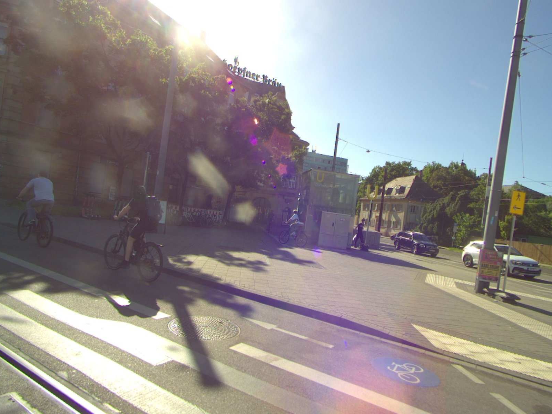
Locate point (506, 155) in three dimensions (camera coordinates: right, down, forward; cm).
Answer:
(673, -145, 982)

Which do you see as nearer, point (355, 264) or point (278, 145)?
point (355, 264)

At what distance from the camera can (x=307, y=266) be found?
33.2ft

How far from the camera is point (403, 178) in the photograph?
73.5 metres

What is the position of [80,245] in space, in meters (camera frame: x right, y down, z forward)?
(-5.15, 0.99, 9.10)

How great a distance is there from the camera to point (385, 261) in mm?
14879

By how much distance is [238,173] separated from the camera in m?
29.1

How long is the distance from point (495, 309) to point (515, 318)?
72 cm

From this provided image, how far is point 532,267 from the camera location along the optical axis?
56.4 ft

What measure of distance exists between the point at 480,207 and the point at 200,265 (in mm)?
51216

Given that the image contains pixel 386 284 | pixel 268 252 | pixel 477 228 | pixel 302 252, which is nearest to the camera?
pixel 386 284

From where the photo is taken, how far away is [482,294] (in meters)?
9.72

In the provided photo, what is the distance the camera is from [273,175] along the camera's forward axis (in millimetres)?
35393

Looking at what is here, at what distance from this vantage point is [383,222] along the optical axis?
229 ft

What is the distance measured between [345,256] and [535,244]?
44862 millimetres

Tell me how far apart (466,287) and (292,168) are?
2336 centimetres

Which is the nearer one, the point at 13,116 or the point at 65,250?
the point at 65,250

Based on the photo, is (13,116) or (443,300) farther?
(13,116)

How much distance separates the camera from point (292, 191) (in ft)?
162

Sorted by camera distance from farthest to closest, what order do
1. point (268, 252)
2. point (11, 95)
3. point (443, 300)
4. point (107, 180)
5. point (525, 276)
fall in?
1. point (107, 180)
2. point (11, 95)
3. point (525, 276)
4. point (268, 252)
5. point (443, 300)

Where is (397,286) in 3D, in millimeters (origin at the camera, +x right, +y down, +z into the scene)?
(3241, 2040, 8898)

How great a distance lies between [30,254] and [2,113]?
1951cm

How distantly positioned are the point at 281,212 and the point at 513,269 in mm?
34314
